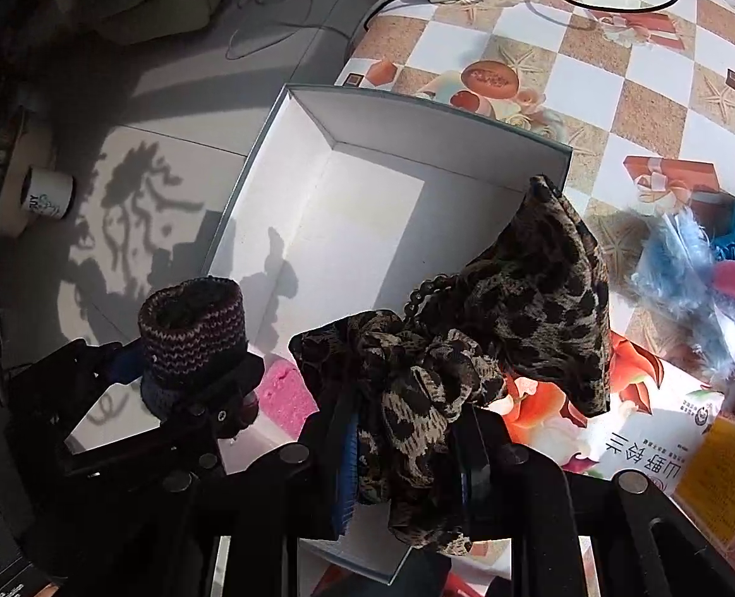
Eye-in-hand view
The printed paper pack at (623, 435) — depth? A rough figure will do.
190 millimeters
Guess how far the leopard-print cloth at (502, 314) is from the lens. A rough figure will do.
102 millimeters
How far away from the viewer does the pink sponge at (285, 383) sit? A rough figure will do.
316 millimeters
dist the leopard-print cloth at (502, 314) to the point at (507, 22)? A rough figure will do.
342 millimeters
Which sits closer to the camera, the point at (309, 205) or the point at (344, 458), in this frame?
the point at (344, 458)
